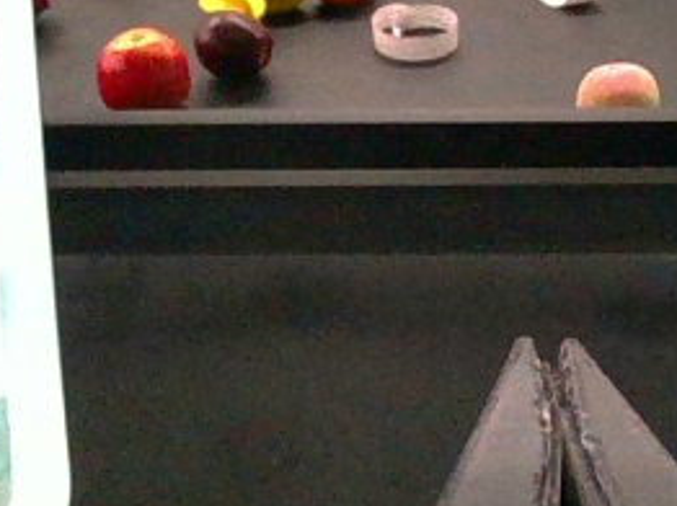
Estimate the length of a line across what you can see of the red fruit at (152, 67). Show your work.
Actual size ~ 8.8 cm
Edge pixels: (96, 71), (186, 66)
Size in pixels = sqrt((186 - 96)**2 + (71 - 66)**2) = 90 px
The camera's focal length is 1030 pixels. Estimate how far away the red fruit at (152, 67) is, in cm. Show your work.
Depth = focal length * actual size / size in pixels = 1030 * 8.8 / 90 = 100.7 cm
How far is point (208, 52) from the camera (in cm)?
110.7
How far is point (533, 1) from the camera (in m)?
1.28
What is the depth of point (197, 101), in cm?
108.9
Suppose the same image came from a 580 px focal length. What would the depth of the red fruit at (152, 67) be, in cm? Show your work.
Depth = focal length * actual size / size in pixels = 580 * 8.8 / 90 = 56.7 cm
